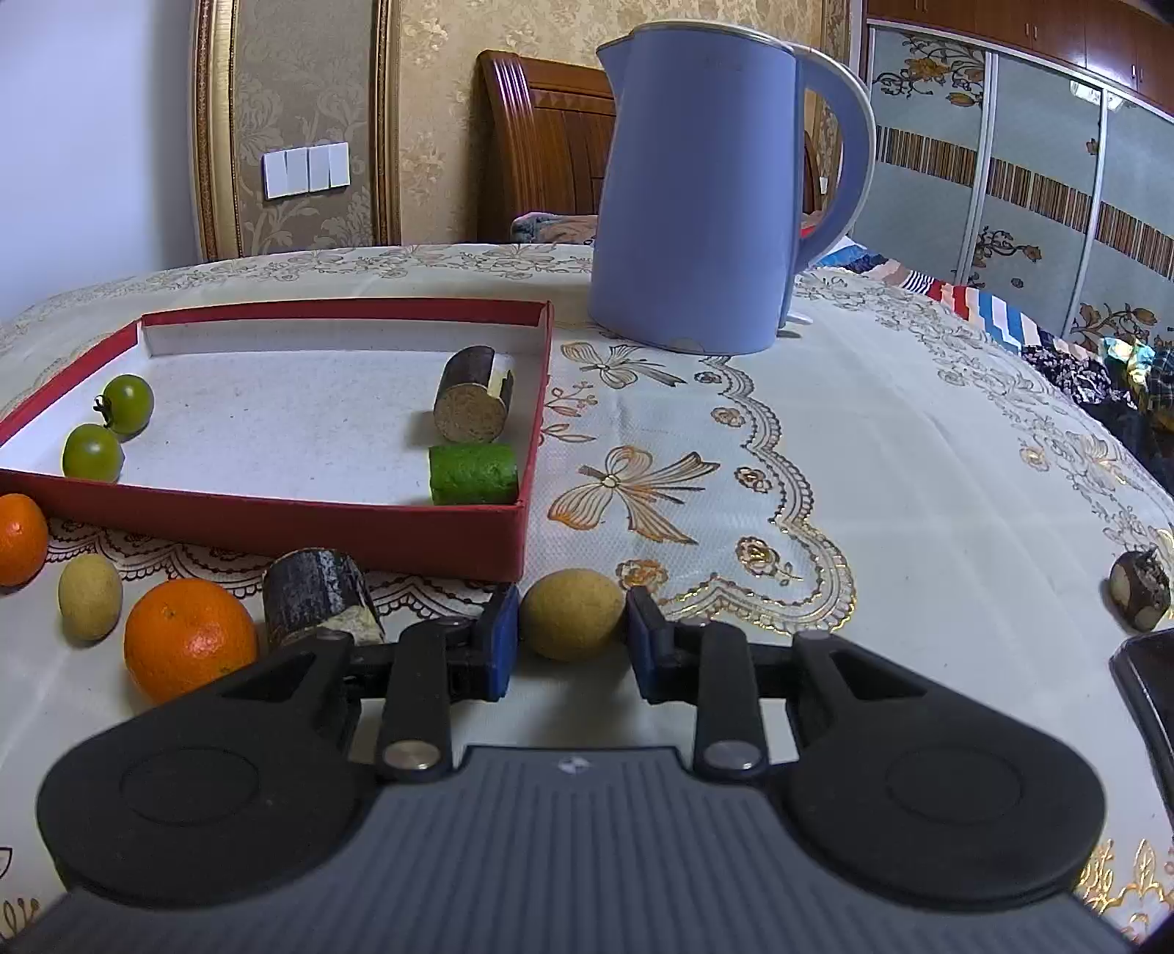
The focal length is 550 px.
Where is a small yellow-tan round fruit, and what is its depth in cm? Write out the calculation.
Pixel: (571, 613)
Edge pixels: (523, 599), (616, 630)
Size in the image = √((616 − 523)² + (630 − 599)²) = 98 px
Real size ≈ 2.4 cm
Depth = focal length × real size ÷ size in the image = 550 × 2.4 ÷ 98 = 13.5 cm
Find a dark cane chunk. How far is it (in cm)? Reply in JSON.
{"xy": [316, 599], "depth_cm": 13.3}
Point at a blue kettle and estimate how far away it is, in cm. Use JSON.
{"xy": [698, 199], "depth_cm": 31.6}
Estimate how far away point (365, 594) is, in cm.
14.6
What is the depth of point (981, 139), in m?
2.091
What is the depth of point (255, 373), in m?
0.301
